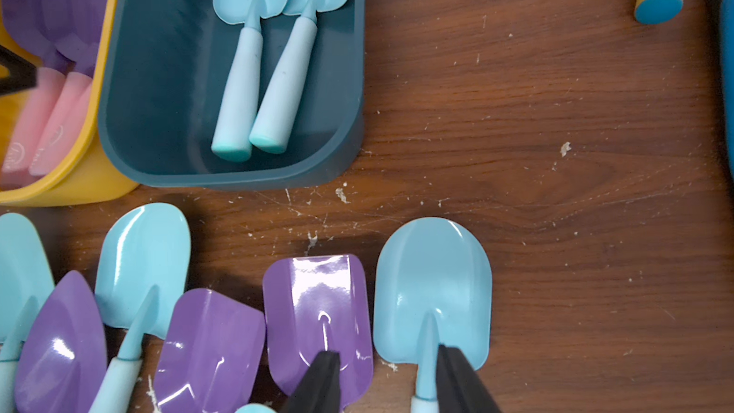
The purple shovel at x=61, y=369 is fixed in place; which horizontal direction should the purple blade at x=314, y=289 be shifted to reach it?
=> Left
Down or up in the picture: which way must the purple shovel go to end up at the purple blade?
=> Up
